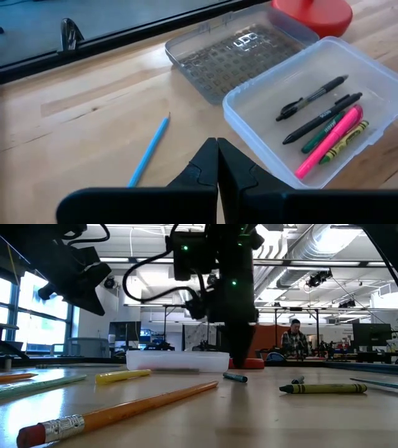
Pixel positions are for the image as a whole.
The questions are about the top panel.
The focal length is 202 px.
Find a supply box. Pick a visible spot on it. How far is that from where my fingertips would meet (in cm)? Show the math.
Where the fingertips would meet: at (218, 148), depth ~ 11.0 cm
Supply box: at (264, 101), depth ~ 27.5 cm
Ahead = object depth - fingertip depth = 27.5 - 11.0 = 16.5 cm
Right of the fingertips ~ 7.8 cm
Down from the fingertips ~ -3.6 cm
Distance = sqrt(ahead**2 + right**2 + down**2) = sqrt(16.5**2 + 7.8**2 + (-3.6)**2) = 18.6 cm
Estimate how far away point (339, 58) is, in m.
0.296
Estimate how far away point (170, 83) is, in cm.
29.9
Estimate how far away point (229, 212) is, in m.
0.077
